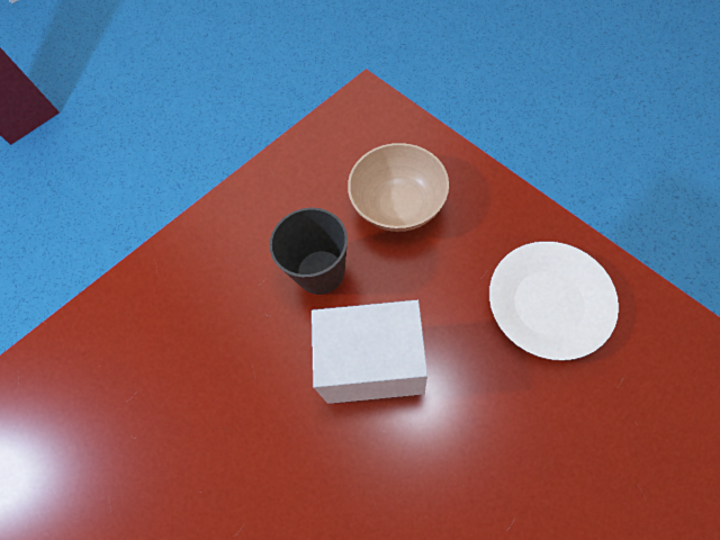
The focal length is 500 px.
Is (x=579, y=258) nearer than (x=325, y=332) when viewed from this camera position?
No

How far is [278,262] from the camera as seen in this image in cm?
56.1

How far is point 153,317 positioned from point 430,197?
0.387 m

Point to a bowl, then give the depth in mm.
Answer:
(398, 187), 686 mm

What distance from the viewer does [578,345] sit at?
560 millimetres

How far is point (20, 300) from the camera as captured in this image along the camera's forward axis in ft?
5.336

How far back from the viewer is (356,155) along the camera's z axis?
0.719m

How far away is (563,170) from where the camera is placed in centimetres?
165.0

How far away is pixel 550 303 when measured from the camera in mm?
597

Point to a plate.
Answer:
(554, 300)

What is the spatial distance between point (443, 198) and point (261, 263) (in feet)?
0.823

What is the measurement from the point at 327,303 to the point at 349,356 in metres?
0.139

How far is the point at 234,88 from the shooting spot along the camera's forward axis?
1.929 metres

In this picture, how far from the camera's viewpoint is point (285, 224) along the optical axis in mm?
589

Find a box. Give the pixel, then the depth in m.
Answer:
(368, 352), 0.500 m

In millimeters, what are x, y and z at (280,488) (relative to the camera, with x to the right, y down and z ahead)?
(-85, 236, 544)

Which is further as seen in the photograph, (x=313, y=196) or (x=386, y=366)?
(x=313, y=196)

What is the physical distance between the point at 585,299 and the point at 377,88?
44.0 cm

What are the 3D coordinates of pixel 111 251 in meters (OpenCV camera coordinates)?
(-0.803, -0.060, 1.673)

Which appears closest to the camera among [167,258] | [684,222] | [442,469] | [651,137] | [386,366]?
[386,366]

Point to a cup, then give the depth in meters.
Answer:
(311, 249), 0.647 meters
